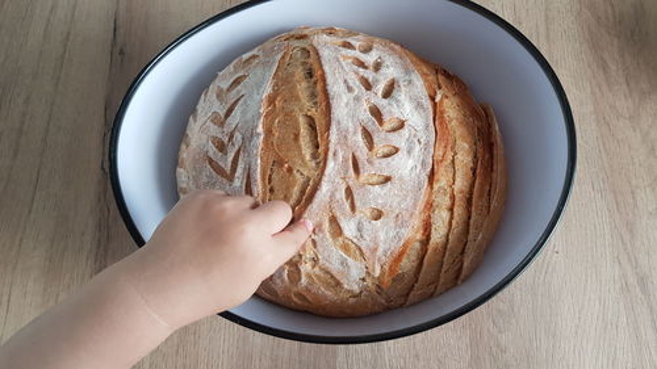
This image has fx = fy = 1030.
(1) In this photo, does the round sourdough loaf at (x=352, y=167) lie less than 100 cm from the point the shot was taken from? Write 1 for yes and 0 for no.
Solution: 1
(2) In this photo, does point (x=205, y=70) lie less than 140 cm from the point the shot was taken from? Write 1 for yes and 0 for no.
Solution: 1
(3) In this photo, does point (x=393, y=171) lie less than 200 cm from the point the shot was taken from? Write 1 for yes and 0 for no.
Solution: 1
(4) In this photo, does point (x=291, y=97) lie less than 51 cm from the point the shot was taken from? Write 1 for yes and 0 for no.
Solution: 0
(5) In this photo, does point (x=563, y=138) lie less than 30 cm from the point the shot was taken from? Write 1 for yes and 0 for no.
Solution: 0
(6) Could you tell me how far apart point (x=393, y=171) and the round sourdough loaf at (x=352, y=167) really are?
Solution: About 0.029 m apart.
